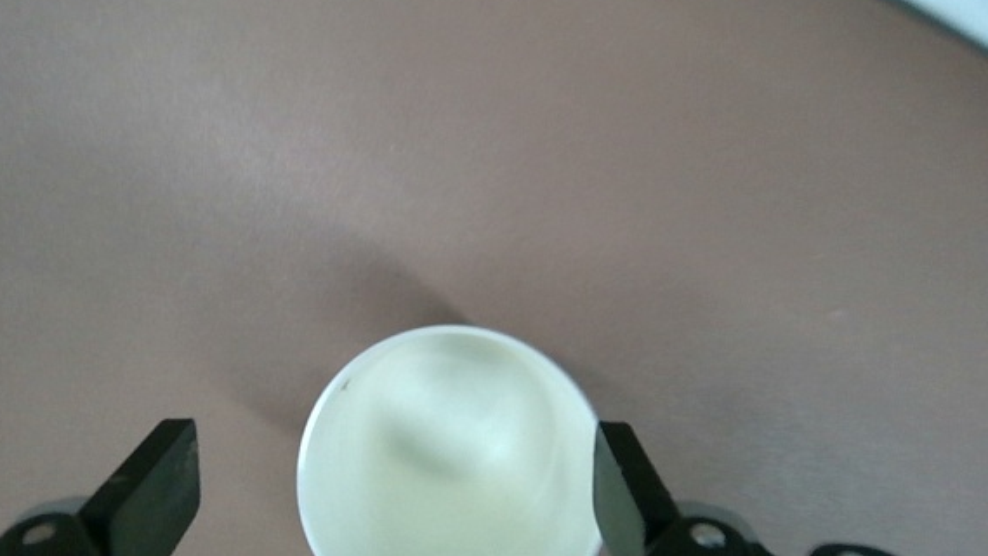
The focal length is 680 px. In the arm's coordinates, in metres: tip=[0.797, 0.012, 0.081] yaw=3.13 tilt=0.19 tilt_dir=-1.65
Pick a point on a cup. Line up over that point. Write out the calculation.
Cup: pixel (445, 461)
Where the gripper would land: (407, 400)
Offset right in the image ≈ 0.013 m
Offset up in the image ≈ -0.021 m
Image right, in the arm's axes = (cos(yaw), sin(yaw)) = (cos(3.13), sin(3.13)) = (-1.000, 0.012)
Image up, in the arm's axes = (-sin(yaw), cos(yaw)) = (-0.012, -1.000)
Move = offset right × image right + offset up × image up = 0.013 × (-1.000, 0.012) + (-0.021) × (-0.012, -1.000) = (-0.013, 0.021) m
Goal = tip + move = (0.797, 0.012) + (-0.013, 0.021) = (0.784, 0.033) m
Distance to move = √((-0.013)² + 0.021²) = 0.025 m
Lined up before the move (within 0.02 m)? 0.025 ≥ 0.02, so no
